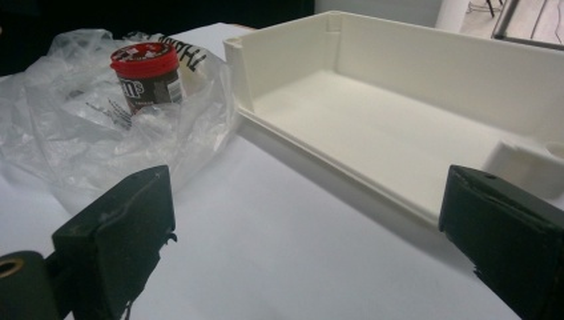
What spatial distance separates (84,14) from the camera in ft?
1.792

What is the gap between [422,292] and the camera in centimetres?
17.4

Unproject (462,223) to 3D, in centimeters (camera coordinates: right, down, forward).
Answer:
(5.2, 1.8, 8.3)

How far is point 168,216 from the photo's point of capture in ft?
0.270

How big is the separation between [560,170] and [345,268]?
0.411ft

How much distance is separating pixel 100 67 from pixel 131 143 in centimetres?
23.1

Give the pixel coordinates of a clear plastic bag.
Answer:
[72, 134]

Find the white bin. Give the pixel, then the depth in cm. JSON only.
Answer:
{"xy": [399, 127], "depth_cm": 31.1}

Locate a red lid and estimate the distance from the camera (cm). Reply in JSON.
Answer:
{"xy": [145, 75], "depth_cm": 28.5}

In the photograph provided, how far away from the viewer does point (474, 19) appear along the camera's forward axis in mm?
2474

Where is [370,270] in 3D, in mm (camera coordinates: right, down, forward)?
(58, 71, 186)

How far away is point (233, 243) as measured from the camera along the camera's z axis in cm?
20.3

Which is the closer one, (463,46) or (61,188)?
(61,188)

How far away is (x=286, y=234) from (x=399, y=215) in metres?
0.087

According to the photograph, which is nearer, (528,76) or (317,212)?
(317,212)

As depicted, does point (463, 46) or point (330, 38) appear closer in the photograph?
point (463, 46)

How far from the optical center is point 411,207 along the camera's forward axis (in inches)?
7.73

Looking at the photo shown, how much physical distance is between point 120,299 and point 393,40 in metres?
0.380

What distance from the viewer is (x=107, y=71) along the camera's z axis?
41.4cm

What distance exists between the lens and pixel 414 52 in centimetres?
33.9
